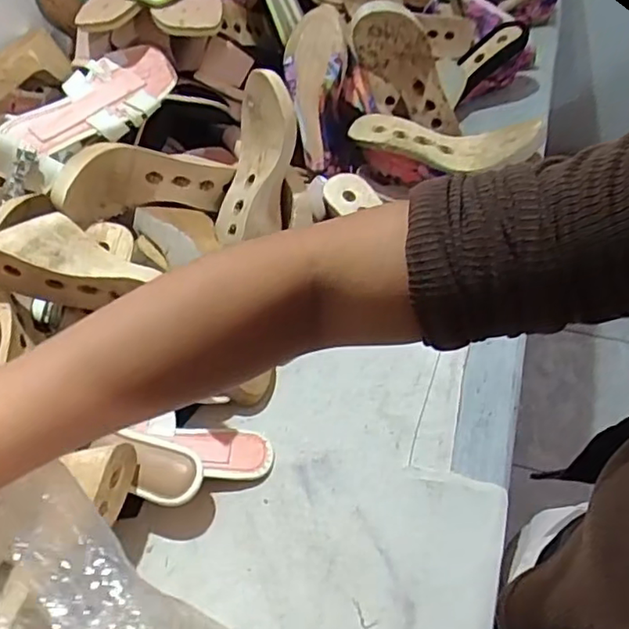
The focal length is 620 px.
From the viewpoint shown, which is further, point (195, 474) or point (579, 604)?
point (195, 474)

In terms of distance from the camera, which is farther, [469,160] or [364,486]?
[469,160]

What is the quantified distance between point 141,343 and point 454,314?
14.5 cm

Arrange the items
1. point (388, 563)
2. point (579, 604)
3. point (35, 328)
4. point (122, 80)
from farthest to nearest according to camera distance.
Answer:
1. point (122, 80)
2. point (35, 328)
3. point (388, 563)
4. point (579, 604)

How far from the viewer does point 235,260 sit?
306 mm

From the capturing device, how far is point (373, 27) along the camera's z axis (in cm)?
76.1

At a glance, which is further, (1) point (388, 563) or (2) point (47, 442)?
(1) point (388, 563)

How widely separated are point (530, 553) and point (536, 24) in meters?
0.866

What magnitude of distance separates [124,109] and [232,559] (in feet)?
1.710

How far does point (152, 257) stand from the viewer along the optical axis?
0.687 m

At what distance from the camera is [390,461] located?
2.059 feet

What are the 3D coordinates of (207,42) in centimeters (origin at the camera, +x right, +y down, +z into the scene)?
(-12.9, -32.8, 75.2)

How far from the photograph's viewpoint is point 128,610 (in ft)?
0.748

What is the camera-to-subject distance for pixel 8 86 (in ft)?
2.288

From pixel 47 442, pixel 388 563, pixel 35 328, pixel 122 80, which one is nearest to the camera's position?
pixel 47 442

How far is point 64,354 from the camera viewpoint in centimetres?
27.7

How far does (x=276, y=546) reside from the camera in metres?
0.591

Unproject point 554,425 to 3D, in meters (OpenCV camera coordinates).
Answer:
(0.514, 0.237, 1.335)

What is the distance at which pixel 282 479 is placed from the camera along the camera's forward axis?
62.7 centimetres

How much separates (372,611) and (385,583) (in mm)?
26

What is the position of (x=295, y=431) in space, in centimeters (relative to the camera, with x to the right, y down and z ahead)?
(-2.0, 12.3, 65.5)

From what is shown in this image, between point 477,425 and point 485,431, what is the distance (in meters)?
0.010

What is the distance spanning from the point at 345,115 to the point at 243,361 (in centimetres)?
57.1
